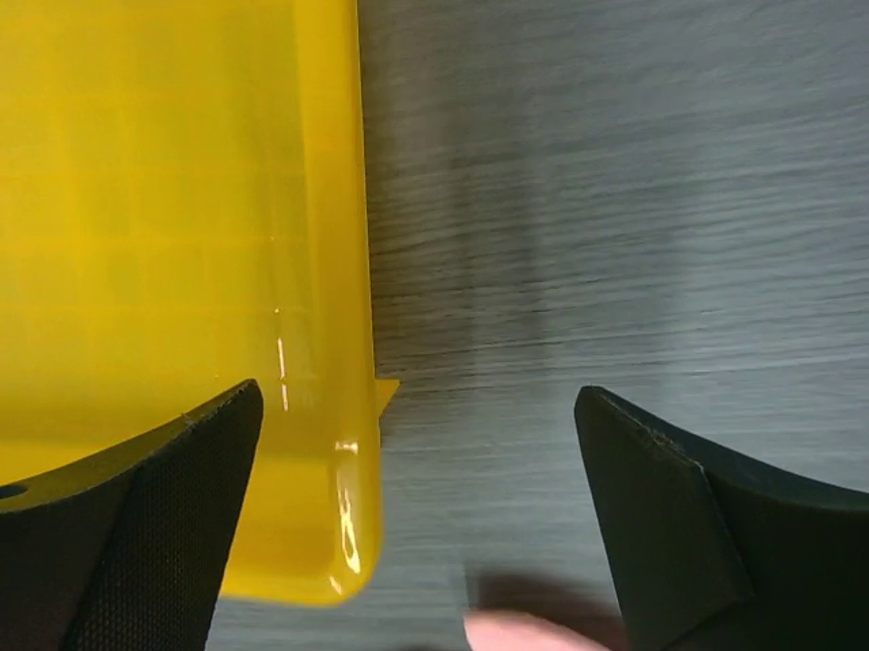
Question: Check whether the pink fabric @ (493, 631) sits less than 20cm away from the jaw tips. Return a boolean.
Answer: true

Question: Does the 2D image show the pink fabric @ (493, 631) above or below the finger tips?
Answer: below

